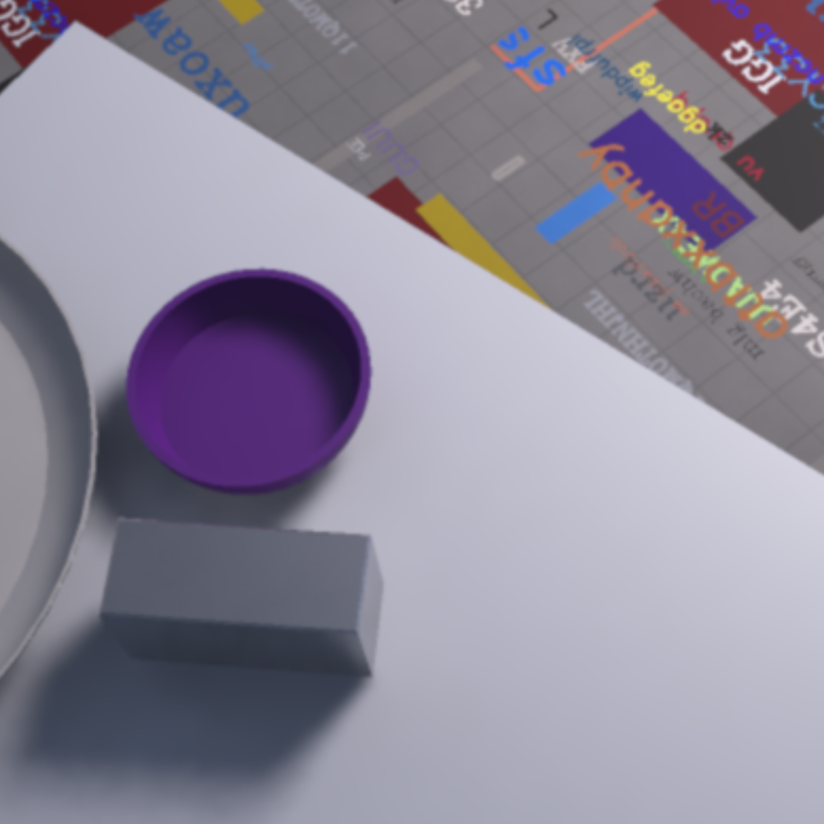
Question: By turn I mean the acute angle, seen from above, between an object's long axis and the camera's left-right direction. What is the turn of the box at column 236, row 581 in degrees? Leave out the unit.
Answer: 6

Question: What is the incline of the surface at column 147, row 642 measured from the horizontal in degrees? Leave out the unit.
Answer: 90

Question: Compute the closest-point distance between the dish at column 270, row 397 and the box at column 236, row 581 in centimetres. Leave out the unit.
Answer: 2.1

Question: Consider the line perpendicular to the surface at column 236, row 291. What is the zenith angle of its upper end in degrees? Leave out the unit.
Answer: 78

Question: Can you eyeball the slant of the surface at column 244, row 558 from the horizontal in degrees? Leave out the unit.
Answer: 0

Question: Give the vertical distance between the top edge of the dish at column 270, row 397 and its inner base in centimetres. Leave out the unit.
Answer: 1.6

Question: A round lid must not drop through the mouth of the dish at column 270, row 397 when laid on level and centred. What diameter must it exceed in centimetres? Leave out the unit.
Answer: 7.4

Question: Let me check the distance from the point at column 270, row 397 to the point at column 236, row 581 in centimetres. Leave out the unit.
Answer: 8.7

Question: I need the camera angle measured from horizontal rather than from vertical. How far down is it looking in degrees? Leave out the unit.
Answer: 63

